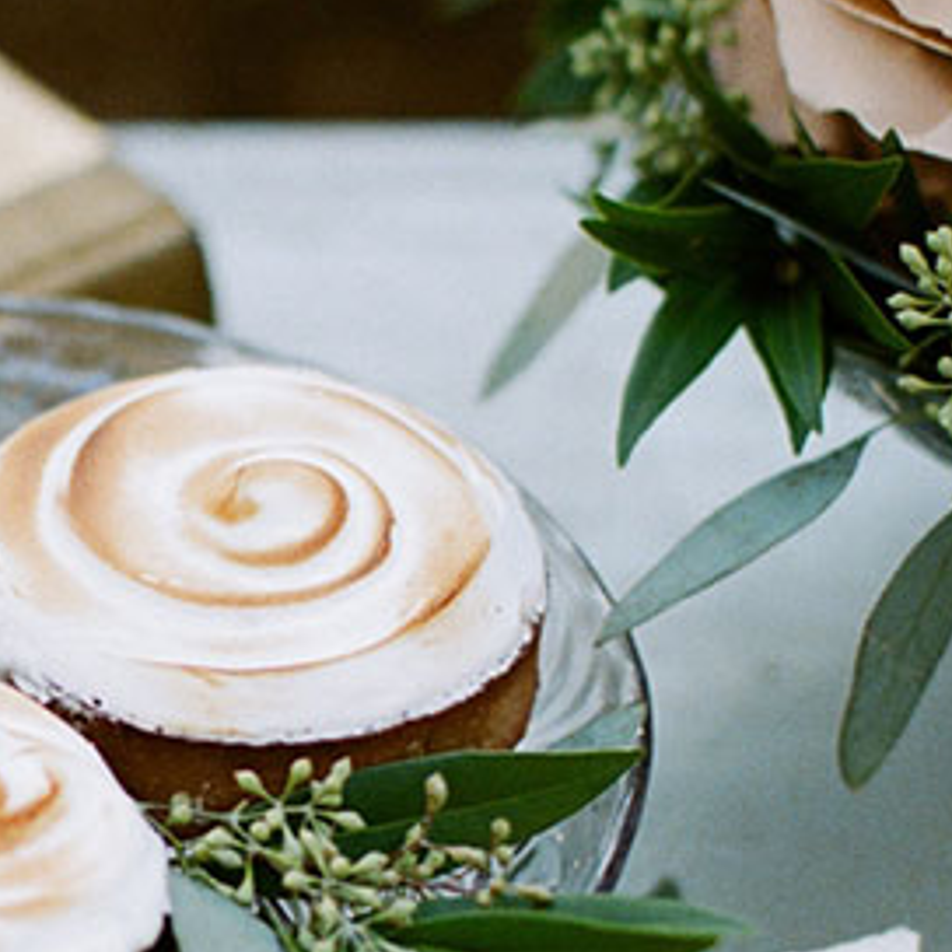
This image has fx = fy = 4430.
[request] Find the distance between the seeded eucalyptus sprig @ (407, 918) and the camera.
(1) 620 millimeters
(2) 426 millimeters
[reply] (1) 620 millimeters
